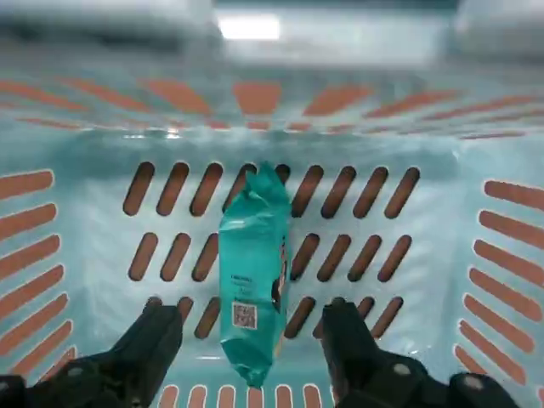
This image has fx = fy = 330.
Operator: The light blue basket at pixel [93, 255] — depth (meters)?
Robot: It's 0.221 meters away.
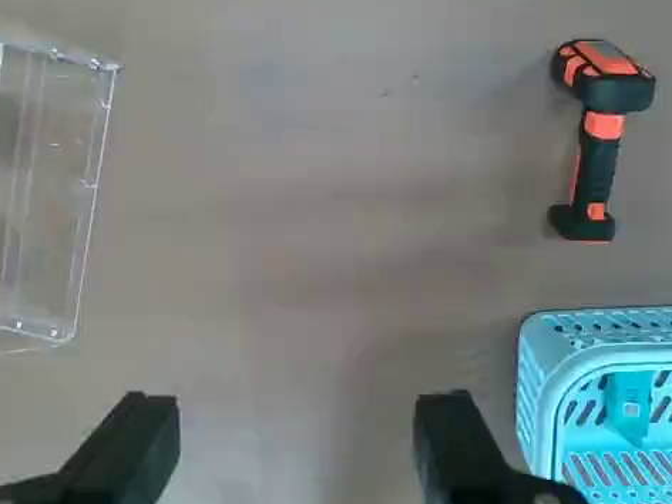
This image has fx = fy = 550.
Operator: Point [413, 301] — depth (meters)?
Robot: It's 0.622 meters away.
